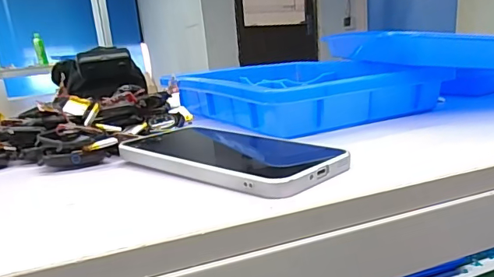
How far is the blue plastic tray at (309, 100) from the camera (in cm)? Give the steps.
Edge pixels: (180, 100), (443, 80)
Real span across the view: about 27.7 cm
Span in the image = sqrt((443 - 180)^2 + (100 - 80)^2) = 264 px
Focal length: about 450 px
Depth = focal length * real span / span in the image = 450 * 27.7 / 264 = 47.2 cm
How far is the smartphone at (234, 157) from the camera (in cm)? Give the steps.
Edge pixels: (123, 142), (334, 176)
Real span across the view: about 14.5 cm
Span in the image = sqrt((334 - 123)^2 + (176 - 142)^2) = 214 px
Depth = focal length * real span / span in the image = 450 * 14.5 / 214 = 30.5 cm
